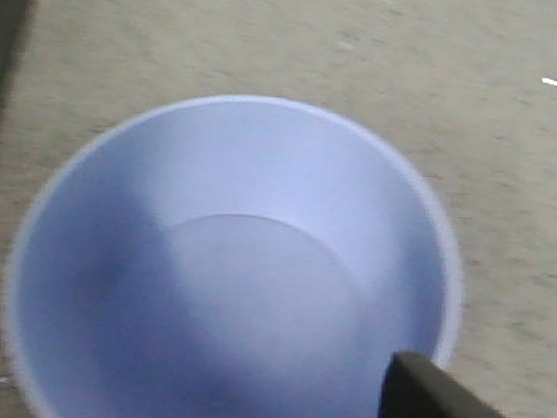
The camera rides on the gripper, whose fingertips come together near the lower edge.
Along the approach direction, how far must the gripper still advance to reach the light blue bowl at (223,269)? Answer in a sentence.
Only counting the approach direction, the light blue bowl is forward of the fingertip plane by 7.1 in.
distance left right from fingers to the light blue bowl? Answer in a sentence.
The side-to-side move that centers the gripper on the light blue bowl is 0.6 in right.
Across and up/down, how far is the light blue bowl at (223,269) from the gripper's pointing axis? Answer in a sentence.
The alignment correction needed for the light blue bowl at (223,269) in the gripper's own frame is 0.6 in right and 2.3 in down.
